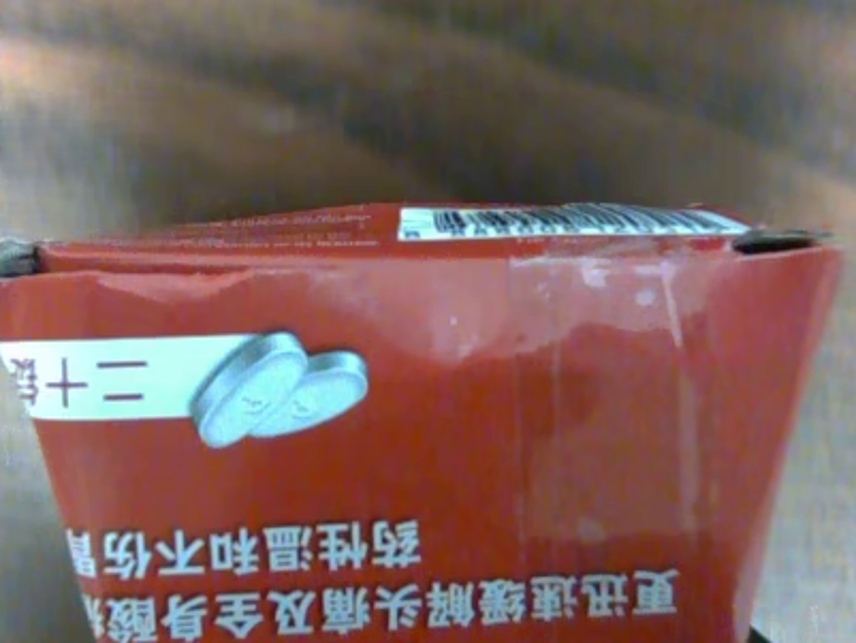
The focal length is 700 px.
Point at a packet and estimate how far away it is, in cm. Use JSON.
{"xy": [415, 417], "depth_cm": 5.6}
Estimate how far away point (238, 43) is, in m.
0.082
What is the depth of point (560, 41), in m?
0.081
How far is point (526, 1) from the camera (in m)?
0.080
